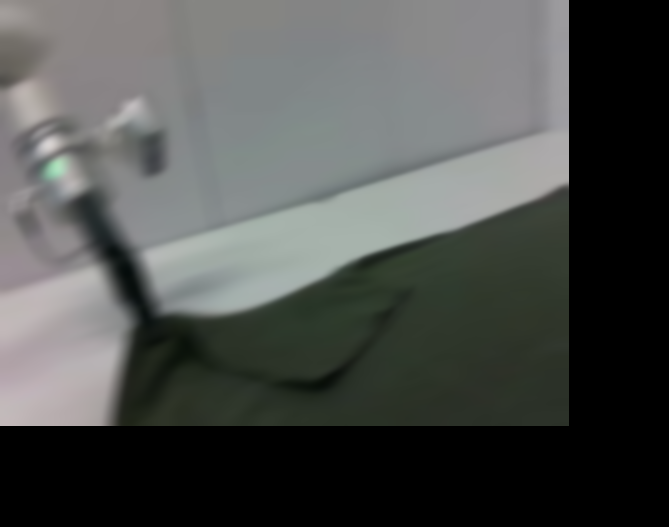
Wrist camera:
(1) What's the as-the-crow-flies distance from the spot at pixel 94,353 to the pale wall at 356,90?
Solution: 0.660m
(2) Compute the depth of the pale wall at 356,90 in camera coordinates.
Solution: 0.991m
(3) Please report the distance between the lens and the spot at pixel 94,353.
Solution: 0.546m
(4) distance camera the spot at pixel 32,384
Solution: 0.508m
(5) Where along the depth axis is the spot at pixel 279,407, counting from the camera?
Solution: 0.400m
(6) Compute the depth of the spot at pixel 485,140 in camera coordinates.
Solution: 1.167m
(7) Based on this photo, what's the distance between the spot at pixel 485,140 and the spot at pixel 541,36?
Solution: 0.251m
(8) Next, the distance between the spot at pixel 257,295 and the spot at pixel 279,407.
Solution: 0.221m
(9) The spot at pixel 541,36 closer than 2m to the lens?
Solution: yes
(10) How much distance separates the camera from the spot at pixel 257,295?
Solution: 0.613m
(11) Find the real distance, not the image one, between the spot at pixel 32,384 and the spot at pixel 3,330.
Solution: 0.169m
